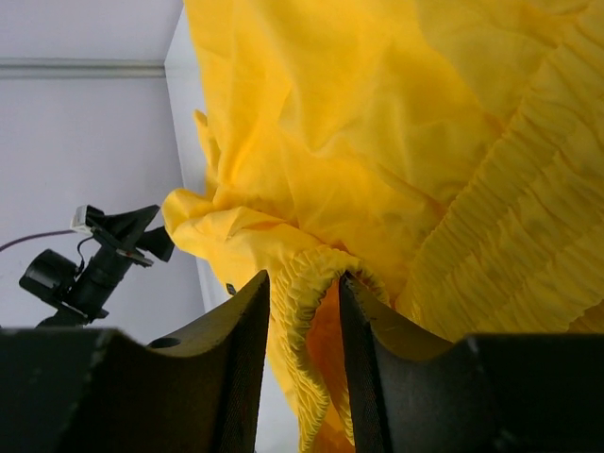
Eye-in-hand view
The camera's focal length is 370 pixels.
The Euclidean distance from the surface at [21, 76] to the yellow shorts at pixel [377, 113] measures 831mm.
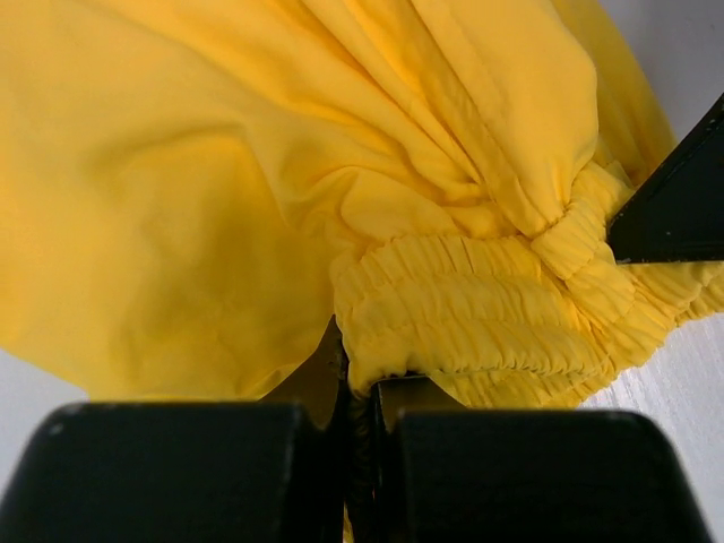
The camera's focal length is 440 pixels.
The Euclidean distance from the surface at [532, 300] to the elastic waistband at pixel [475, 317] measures 24mm.
